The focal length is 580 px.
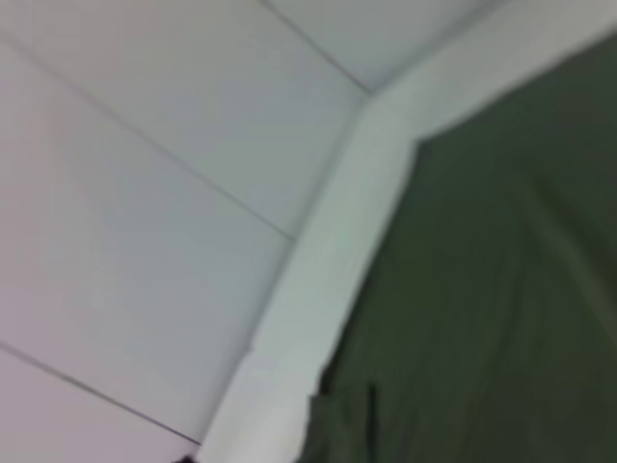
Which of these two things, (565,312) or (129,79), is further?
(129,79)

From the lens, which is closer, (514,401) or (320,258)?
(514,401)

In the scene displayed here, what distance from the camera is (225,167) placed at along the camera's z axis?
3.438 ft

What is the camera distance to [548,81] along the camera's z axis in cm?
64.5

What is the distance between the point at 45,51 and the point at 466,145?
25.76 inches

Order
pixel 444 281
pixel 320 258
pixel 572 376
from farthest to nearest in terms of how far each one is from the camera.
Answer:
pixel 320 258 → pixel 444 281 → pixel 572 376

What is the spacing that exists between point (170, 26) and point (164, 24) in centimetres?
1.1

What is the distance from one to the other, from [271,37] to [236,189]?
12.87 inches

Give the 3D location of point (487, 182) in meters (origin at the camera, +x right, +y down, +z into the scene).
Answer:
(0.184, -0.053, 0.623)

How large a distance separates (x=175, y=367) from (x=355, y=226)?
366 mm

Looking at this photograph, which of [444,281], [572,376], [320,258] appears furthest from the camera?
[320,258]

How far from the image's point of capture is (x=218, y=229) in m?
1.018

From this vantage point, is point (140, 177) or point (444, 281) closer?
point (444, 281)

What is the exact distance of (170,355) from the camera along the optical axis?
36.70 inches

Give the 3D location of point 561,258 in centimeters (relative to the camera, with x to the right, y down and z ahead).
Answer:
(19.5, 2.1, 46.3)

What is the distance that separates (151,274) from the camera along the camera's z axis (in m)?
0.939

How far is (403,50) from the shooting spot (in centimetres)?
111.5

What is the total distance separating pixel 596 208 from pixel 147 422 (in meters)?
0.711

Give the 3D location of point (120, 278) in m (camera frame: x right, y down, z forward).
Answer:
(-0.301, 0.070, 0.911)

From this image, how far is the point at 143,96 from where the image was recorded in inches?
38.82

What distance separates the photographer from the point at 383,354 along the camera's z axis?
1.964 ft

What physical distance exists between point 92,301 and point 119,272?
59 millimetres

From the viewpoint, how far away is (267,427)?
741 mm
